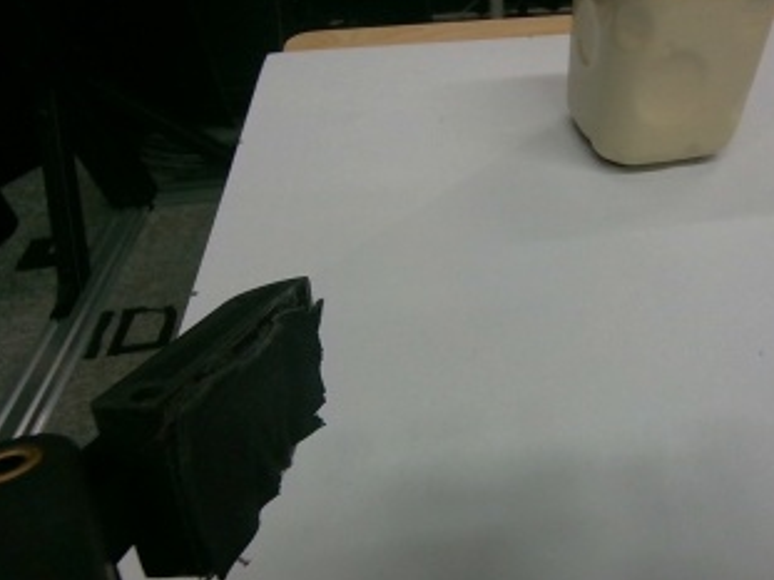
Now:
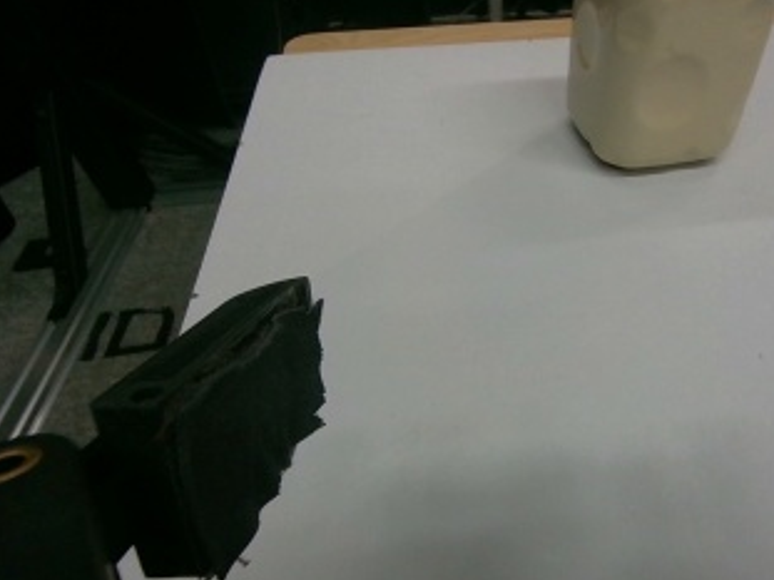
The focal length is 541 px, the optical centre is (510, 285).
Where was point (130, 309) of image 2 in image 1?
[133, 308]
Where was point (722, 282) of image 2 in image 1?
[723, 279]
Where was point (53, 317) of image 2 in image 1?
[56, 316]
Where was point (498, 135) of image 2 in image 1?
[498, 132]
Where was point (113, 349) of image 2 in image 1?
[116, 348]
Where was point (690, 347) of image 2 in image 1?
[690, 344]
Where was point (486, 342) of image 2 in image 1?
[485, 339]
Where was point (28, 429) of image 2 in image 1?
[31, 428]
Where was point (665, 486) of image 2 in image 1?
[665, 483]
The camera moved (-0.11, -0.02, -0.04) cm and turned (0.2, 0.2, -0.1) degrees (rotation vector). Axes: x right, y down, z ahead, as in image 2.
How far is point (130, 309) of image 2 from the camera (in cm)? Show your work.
Same point in image 1: (133, 308)
Lens distortion: small
Corrected for the turn = (133, 308) rotated by (-0.2, -0.2, 0.1) degrees = (130, 309)
Shift in x = 130 - 130 = 0 px, too small to triangulate
Estimated depth ≈ 103.0 cm
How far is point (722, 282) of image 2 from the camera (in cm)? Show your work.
Same point in image 1: (723, 279)
Lens distortion: small
Corrected for the turn = (723, 279) rotated by (-0.2, -0.2, 0.1) degrees = (721, 281)
Shift in x = 721 - 722 = -1 px, too small to triangulate
Estimated depth ≈ 23.4 cm
